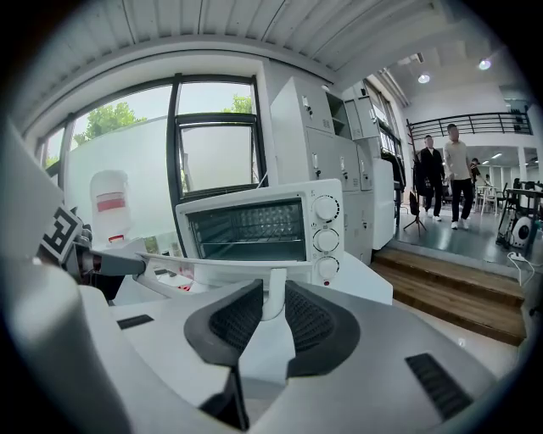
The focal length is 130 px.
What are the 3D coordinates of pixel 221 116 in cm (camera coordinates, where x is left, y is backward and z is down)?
(54.2, -109.1, -107.2)

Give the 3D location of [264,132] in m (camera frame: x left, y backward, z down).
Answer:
(0.095, -1.210, -0.906)

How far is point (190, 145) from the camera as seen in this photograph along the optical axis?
44.01 inches

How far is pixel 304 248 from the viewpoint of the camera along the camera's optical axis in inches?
10.97

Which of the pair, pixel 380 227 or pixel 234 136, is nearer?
pixel 380 227

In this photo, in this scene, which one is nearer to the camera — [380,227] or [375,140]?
[380,227]

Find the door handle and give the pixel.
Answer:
(275,284)

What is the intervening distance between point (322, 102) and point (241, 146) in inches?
37.45

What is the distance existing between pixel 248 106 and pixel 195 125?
0.671 m

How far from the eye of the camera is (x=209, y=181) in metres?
1.272

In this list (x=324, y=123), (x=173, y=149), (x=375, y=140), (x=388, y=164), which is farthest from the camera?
(x=375, y=140)

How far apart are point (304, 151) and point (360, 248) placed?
1.033 m

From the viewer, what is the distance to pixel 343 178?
88.2 centimetres

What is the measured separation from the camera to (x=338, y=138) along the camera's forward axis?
0.839m

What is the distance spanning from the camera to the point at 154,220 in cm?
102.1

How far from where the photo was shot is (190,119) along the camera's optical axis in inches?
38.19

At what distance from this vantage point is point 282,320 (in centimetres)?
22.7

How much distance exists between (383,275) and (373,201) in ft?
2.553
